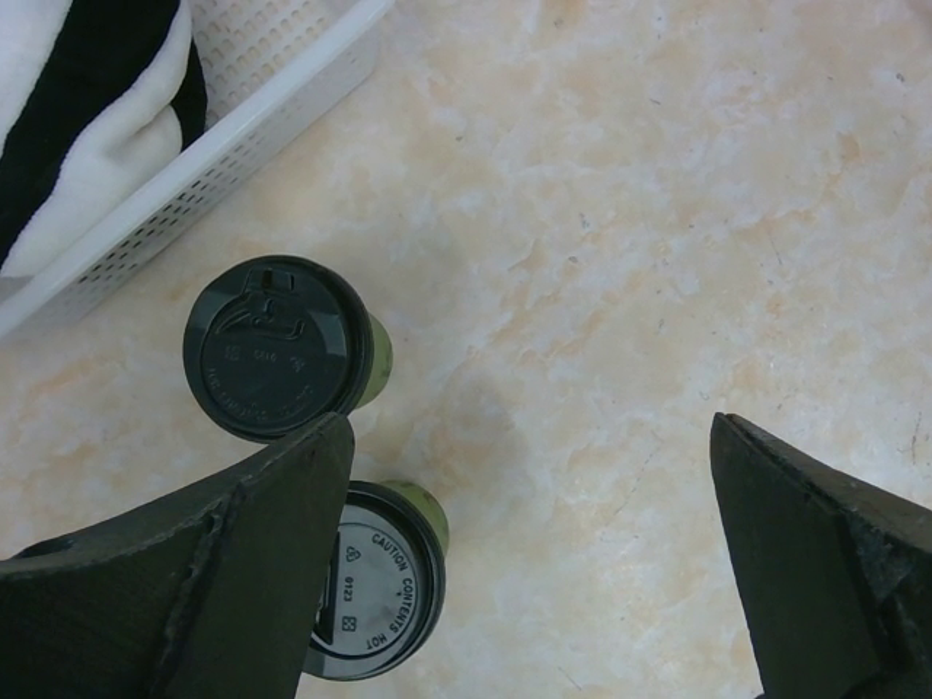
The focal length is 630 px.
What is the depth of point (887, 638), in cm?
7.6
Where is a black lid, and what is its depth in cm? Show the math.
Location: (280, 328)
Opposite edges: (186, 377), (365, 311)
Size in pixels = √((365 - 186)² + (377 - 311)²) = 191 px
Physical size ≈ 8.8 cm
Distance from the camera = focal length × physical size / size in pixels = 630 × 8.8 / 191 = 29.0 cm
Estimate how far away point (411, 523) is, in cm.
28.7
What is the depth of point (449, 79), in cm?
41.5
